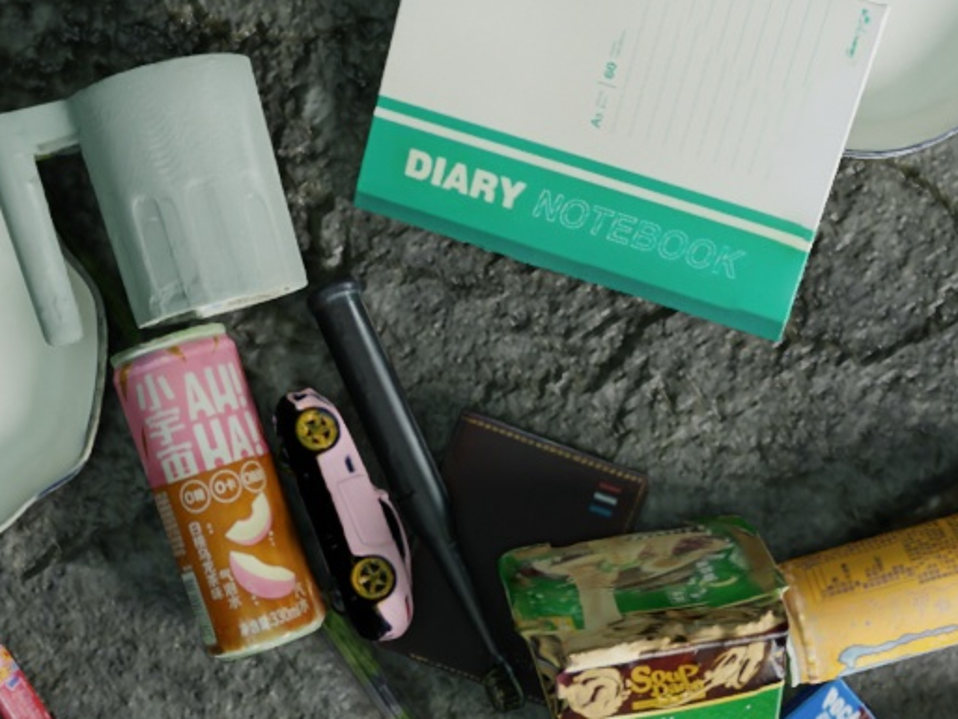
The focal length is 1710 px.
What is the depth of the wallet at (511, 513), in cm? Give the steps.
Edge pixels: (554, 440), (467, 677)
True size: about 11.9 cm
Size in pixels = sqrt((554 - 467)^2 + (677 - 440)^2) = 252 px
Depth = focal length * true size / size in pixels = 1710 * 11.9 / 252 = 80.8 cm
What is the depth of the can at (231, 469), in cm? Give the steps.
Edge pixels: (165, 335), (271, 650)
True size: about 15.3 cm
Size in pixels = sqrt((271 - 165)^2 + (650 - 335)^2) = 332 px
Depth = focal length * true size / size in pixels = 1710 * 15.3 / 332 = 78.8 cm
